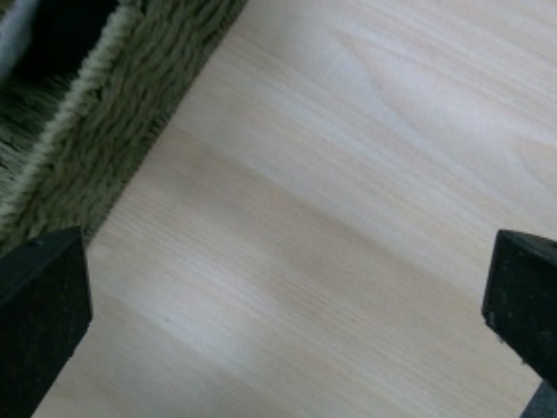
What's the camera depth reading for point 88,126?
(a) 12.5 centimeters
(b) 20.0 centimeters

a

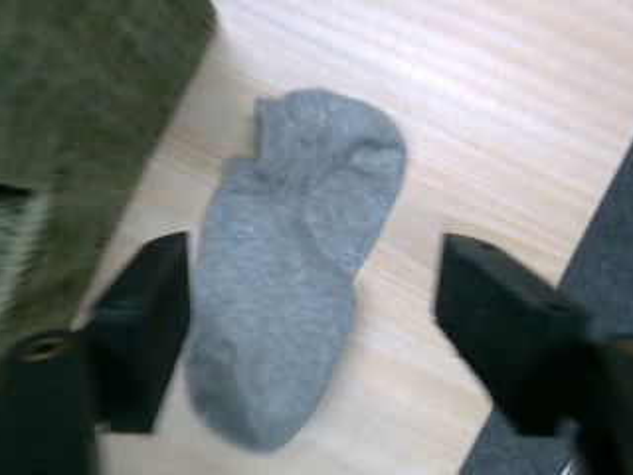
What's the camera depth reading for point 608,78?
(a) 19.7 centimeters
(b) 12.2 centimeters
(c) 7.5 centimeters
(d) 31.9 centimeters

a

